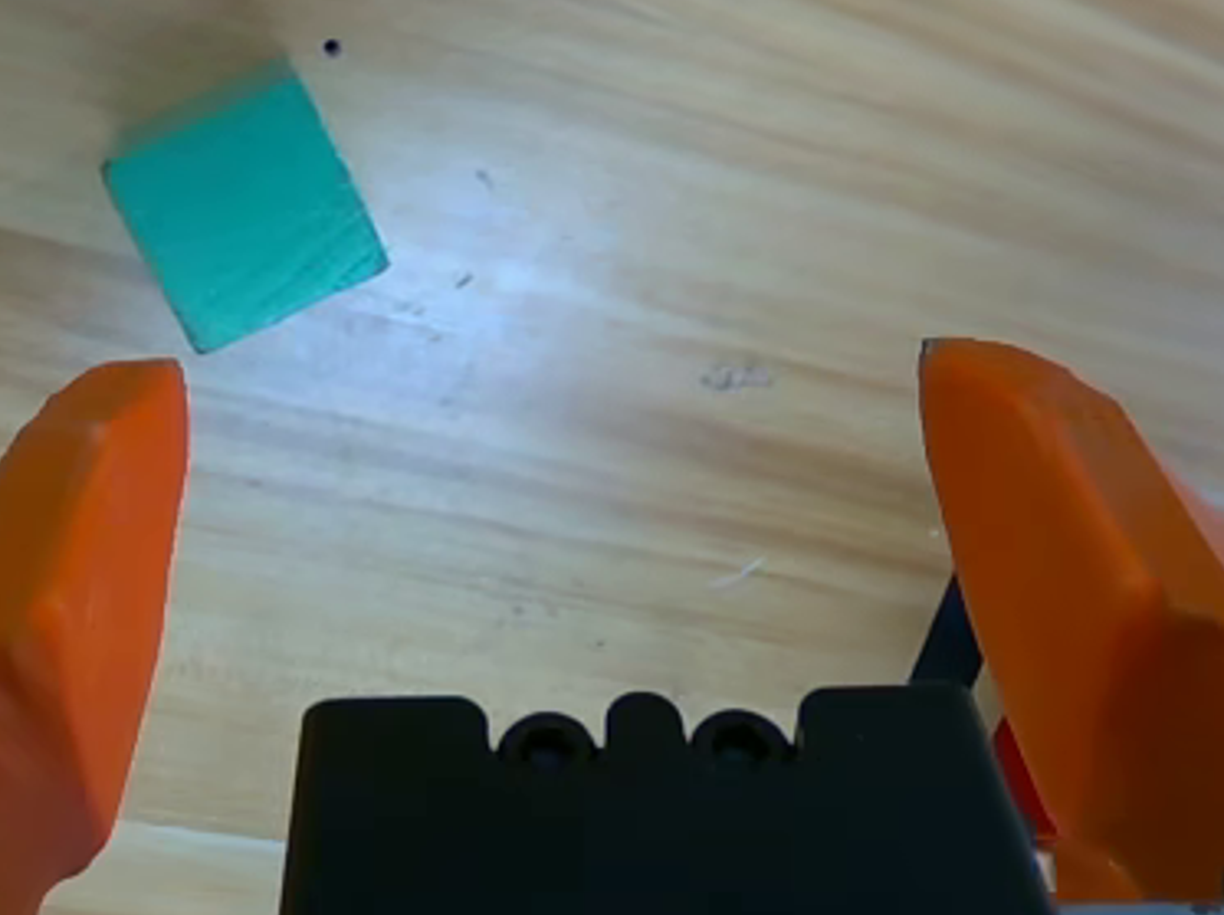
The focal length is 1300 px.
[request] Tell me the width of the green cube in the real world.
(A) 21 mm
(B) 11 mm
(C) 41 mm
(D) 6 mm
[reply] C
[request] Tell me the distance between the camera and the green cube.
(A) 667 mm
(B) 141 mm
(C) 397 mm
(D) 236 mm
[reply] D
